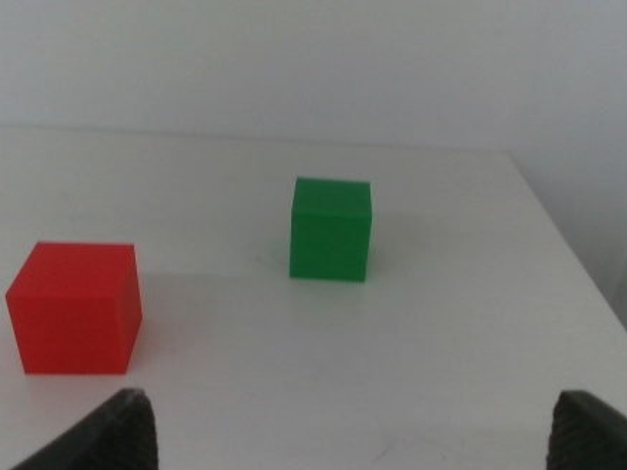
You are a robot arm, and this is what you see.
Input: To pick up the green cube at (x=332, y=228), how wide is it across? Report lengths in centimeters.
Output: Somewhere near 5.0 centimeters.
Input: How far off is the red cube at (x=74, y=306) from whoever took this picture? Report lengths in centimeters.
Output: I'd say 32.0 centimeters.
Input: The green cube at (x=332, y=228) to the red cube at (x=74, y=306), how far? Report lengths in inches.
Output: roughly 6.5 inches
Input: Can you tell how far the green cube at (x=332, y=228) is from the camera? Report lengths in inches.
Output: Approximately 16.4 inches.
